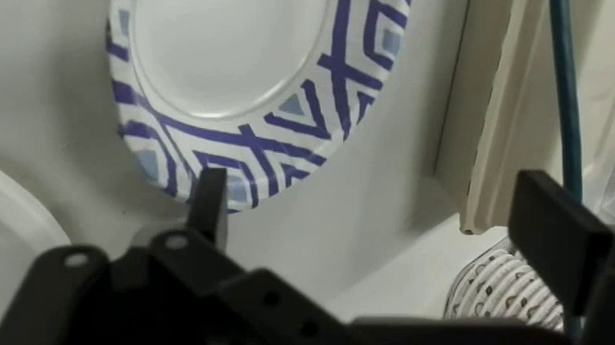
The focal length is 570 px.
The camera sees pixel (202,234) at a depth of 12.5 centimeters.
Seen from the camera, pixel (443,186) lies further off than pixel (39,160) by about 20.8 centimeters.
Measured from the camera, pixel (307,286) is 38.4 centimeters away.
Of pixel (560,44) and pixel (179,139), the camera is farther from pixel (560,44).
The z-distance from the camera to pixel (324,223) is 36.0 centimeters.
